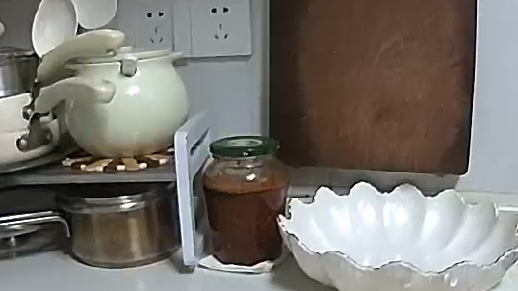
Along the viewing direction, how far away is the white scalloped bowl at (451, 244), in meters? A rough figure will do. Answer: 0.74 meters
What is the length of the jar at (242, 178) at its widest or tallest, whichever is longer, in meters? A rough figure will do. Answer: 0.15 meters
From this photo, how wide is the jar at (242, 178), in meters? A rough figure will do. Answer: 0.10 meters
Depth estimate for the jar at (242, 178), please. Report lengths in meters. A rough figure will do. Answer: 0.68 meters
